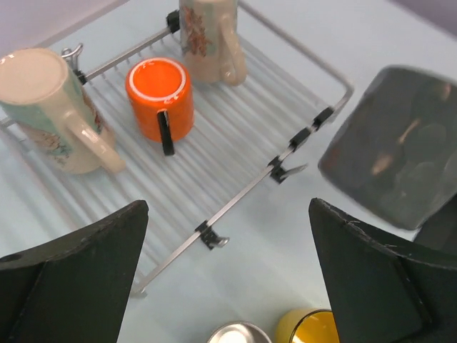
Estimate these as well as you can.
Prompt: Relative to the gripper in the camera image, which side does the orange mug leave unoccupied, right or left?
Response: Right

Prompt: Turning the picture a quarter turn counterclockwise, is the orange mug then above or below the yellow cup?
Response: Below

Prompt: To push the yellow cup off the nearer of the photo's left and right edges, which side of it do I poke, right or left?
Response: Left

